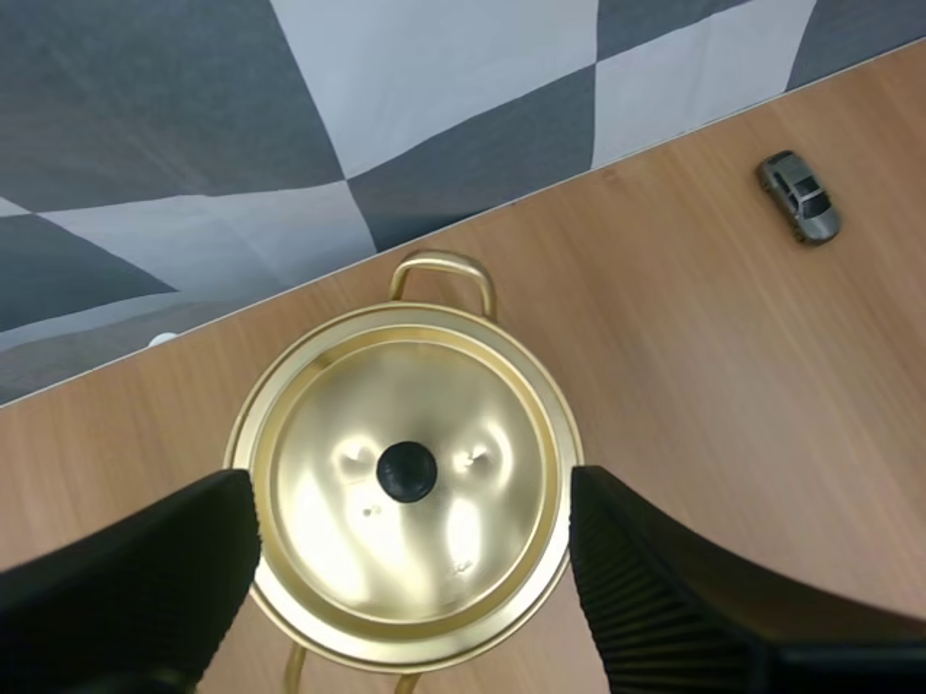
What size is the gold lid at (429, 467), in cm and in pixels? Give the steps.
Physical span ≈ 17.0 cm
Edge pixels: (257, 598), (550, 377)
Apparent span = √((550 - 257)² + (598 - 377)²) = 367 px
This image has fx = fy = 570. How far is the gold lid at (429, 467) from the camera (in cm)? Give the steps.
Depth = focal length × physical span / apparent span = 570 × 17.0 / 367 = 26.4 cm
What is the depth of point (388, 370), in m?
0.288
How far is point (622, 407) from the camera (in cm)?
34.6
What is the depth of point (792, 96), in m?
0.399
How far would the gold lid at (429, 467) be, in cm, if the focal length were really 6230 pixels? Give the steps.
Depth = focal length × physical span / apparent span = 6230 × 17.0 / 367 = 288.6 cm
